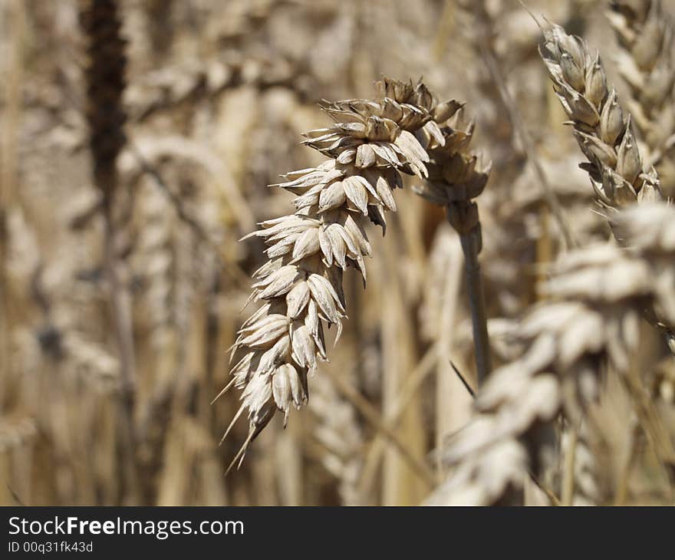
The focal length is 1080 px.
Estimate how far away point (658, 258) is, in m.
0.149
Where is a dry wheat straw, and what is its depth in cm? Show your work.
Pixel: (340, 232)
Opposite edges: (223, 437), (426, 87)
Size in the image = sqrt((426 - 223)^2 + (437 - 87)^2) = 405 px
True size ≈ 7.5 cm
Depth = focal length * true size / size in the image = 1080 * 7.5 / 405 = 20.0 cm
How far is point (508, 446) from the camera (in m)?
0.145
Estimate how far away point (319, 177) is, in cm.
20.4
